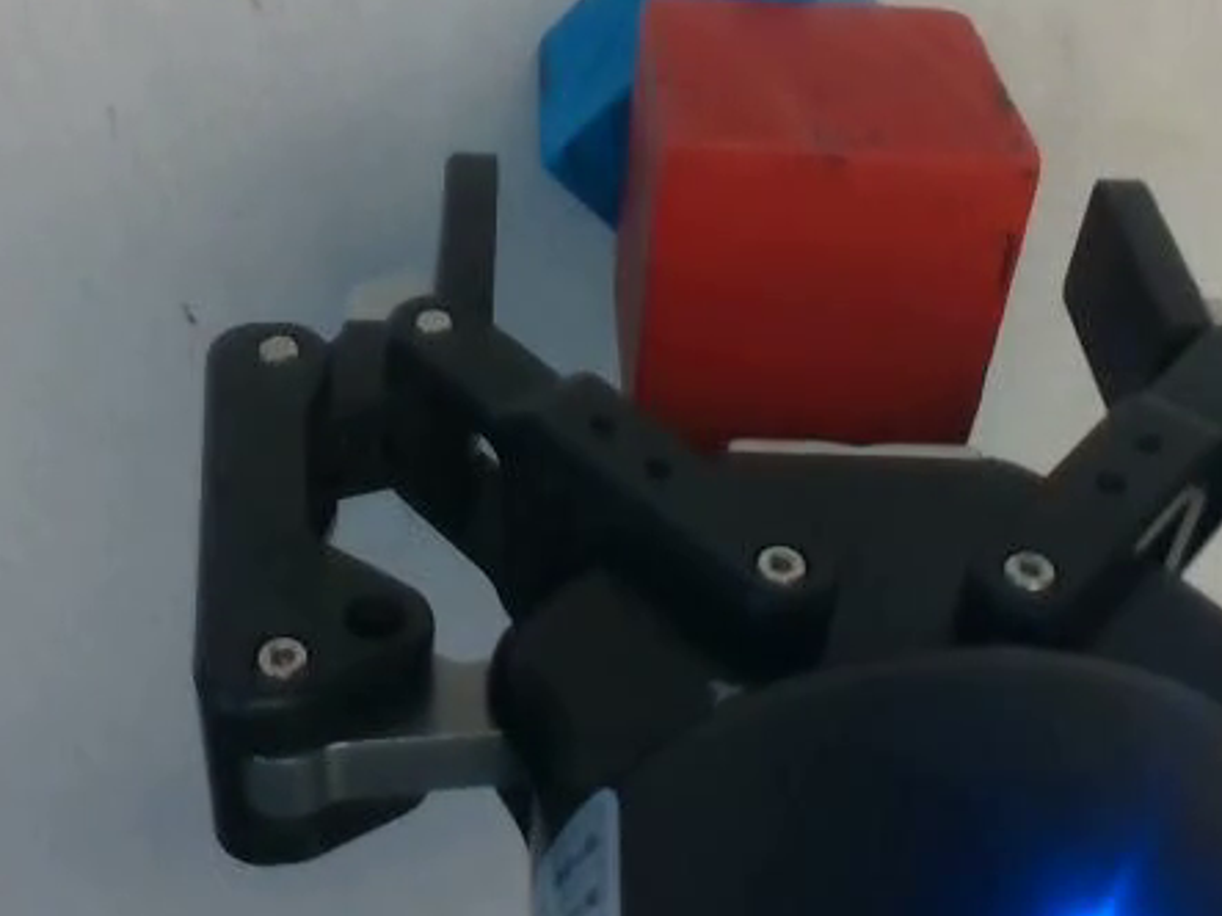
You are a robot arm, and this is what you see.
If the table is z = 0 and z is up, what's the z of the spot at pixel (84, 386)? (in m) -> Its height is 0.000 m.
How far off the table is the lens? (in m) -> It's 0.288 m up.
